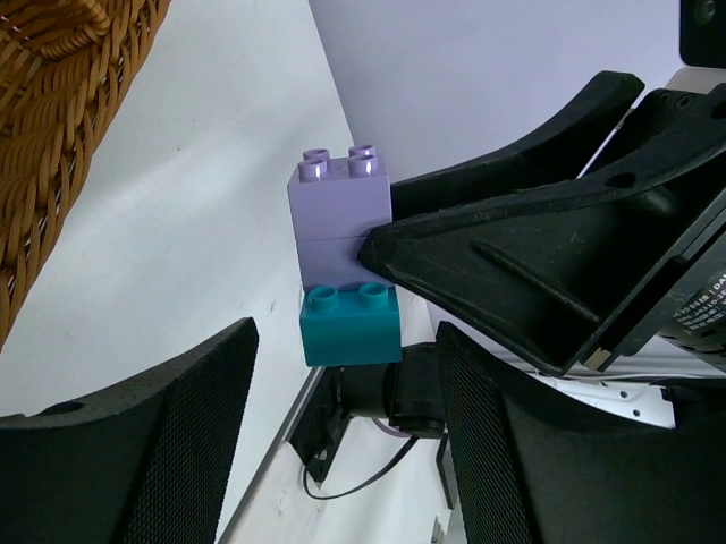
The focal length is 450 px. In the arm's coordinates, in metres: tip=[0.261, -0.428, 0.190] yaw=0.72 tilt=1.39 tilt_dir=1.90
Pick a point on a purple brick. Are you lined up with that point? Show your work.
Purple brick: pixel (329, 261)
Spot straight below the gripper: (38, 344)
Gap right in the picture ≈ -0.008 m, after correcting for the viewing angle (in raw pixels, the point is right of the landing spot)
Gap up in the picture ≈ 0.021 m
Picture right, in the arm's axes = (cos(yaw), sin(yaw)) = (cos(0.72), sin(0.72)) = (0.752, 0.659)
Picture up, in the arm's axes = (-sin(yaw), cos(yaw)) = (-0.659, 0.752)
Move = gap right × picture right + gap up × picture up = -0.008 × (0.752, 0.659) + 0.021 × (-0.659, 0.752) = (-0.020, 0.011) m
Goal = tip + move = (0.261, -0.428) + (-0.020, 0.011) = (0.241, -0.417) m
Distance to move = √((-0.020)² + 0.011²) = 0.023 m
Lined up (within 0.02 m)? 0.023 ≥ 0.02, so no
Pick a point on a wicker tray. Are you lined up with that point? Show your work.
Wicker tray: pixel (72, 53)
Spot straight below the gripper: (38, 344)
Gap right in the picture ≈ -0.031 m, after correcting for the viewing angle (in raw pixels, the point is right of the landing spot)
Gap up in the picture ≈ 0.138 m
Picture right, in the arm's axes = (cos(yaw), sin(yaw)) = (cos(0.72), sin(0.72)) = (0.752, 0.659)
Picture up, in the arm's axes = (-sin(yaw), cos(yaw)) = (-0.659, 0.752)
Move = gap right × picture right + gap up × picture up = -0.031 × (0.752, 0.659) + 0.138 × (-0.659, 0.752) = (-0.114, 0.083) m
Goal = tip + move = (0.261, -0.428) + (-0.114, 0.083) = (0.147, -0.345) m
Distance to move = √((-0.114)² + 0.083²) = 0.141 m
Lined up (within 0.02 m)? 0.141 ≥ 0.02, so no
